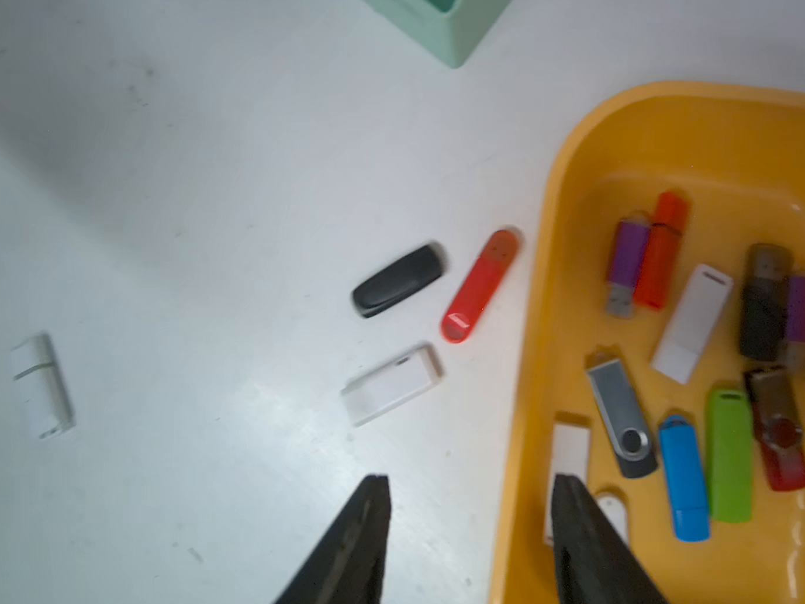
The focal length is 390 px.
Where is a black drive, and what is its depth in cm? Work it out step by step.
Pixel: (397, 280)
Edge pixels: (355, 307), (444, 253)
Apparent span = sqrt((444 - 355)**2 + (307 - 253)**2) = 104 px
Physical span ~ 5.5 cm
Depth = focal length * physical span / apparent span = 390 * 5.5 / 104 = 20.6 cm
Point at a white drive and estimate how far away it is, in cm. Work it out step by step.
Pixel: (391, 385)
Edge pixels: (345, 409), (437, 358)
Apparent span = sqrt((437 - 345)**2 + (409 - 358)**2) = 105 px
Physical span ~ 5.4 cm
Depth = focal length * physical span / apparent span = 390 * 5.4 / 105 = 20.1 cm
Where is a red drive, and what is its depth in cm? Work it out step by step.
Pixel: (479, 289)
Edge pixels: (447, 341), (513, 228)
Apparent span = sqrt((513 - 447)**2 + (341 - 228)**2) = 131 px
Physical span ~ 6.7 cm
Depth = focal length * physical span / apparent span = 390 * 6.7 / 131 = 19.9 cm
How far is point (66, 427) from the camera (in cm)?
22.5
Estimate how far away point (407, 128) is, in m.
0.222
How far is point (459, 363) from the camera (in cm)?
21.2
